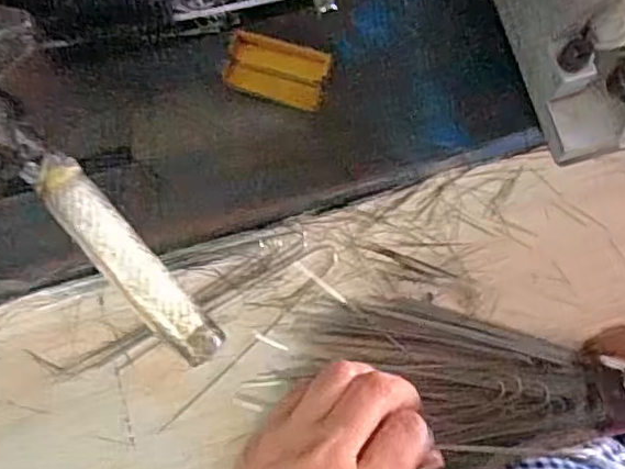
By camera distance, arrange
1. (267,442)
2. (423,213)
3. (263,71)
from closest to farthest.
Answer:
(267,442), (263,71), (423,213)

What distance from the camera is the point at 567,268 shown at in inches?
14.20

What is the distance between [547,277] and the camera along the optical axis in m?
0.360

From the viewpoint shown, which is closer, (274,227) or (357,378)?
(357,378)

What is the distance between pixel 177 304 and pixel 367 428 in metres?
0.104

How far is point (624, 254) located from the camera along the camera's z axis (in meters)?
0.360

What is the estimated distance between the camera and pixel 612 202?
0.364 metres

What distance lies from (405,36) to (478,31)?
1.48 inches

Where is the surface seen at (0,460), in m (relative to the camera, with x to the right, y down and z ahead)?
(-0.171, 0.124, 0.352)

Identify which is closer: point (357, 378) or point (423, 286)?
point (357, 378)

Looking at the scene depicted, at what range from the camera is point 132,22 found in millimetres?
360

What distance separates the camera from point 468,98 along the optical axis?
327 mm

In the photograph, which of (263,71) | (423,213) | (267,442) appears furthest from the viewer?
(423,213)

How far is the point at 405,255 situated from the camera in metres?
0.364

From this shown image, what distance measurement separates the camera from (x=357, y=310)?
352 millimetres

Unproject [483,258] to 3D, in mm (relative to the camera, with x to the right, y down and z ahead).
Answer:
(96, 14, 362)

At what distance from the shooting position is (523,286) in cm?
35.9

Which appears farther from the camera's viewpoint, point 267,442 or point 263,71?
point 263,71

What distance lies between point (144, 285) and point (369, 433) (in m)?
0.120

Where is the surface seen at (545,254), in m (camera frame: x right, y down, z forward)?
(0.131, 0.011, 0.362)

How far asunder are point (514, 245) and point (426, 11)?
137 millimetres

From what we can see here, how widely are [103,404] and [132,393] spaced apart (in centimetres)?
1.7

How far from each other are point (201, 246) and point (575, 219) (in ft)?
0.702
